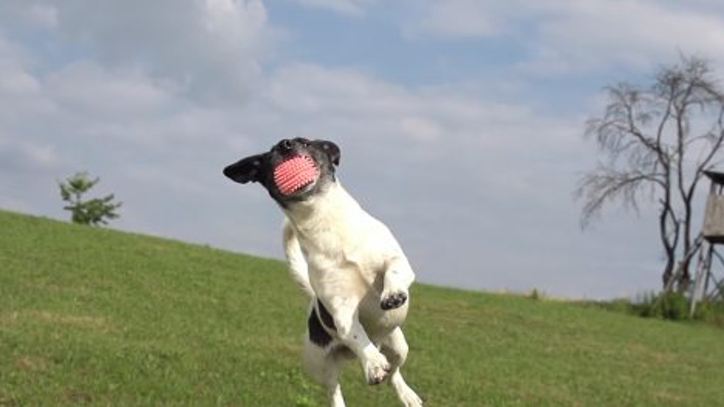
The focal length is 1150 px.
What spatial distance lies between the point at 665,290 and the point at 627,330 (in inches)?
403

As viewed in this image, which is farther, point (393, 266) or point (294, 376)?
point (294, 376)

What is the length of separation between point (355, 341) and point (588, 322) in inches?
987

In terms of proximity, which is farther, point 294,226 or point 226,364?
point 226,364

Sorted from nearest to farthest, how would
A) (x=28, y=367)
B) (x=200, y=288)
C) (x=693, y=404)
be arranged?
(x=28, y=367) < (x=693, y=404) < (x=200, y=288)

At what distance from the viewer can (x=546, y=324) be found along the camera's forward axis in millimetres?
25381

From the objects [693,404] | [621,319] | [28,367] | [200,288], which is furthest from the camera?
[621,319]

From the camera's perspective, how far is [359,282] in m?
2.95

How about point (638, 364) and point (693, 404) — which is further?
point (638, 364)

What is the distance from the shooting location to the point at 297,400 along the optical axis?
13.0 meters

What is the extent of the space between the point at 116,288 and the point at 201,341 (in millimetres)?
3984

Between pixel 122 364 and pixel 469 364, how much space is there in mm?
6233

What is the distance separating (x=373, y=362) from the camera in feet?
9.10

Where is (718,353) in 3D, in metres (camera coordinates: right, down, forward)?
(7.89, 3.32, 25.21)

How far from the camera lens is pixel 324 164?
295 centimetres

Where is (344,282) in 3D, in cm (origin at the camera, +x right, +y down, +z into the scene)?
(-5, 20, 294)

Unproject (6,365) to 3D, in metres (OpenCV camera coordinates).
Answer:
(-3.93, 1.80, 12.84)

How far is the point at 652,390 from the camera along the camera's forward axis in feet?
60.4

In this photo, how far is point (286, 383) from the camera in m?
14.0

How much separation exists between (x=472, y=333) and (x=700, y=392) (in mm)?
4537

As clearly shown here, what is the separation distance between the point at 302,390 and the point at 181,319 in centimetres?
478

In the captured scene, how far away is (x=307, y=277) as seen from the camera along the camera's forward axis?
3.15m

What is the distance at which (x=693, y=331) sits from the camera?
29647mm
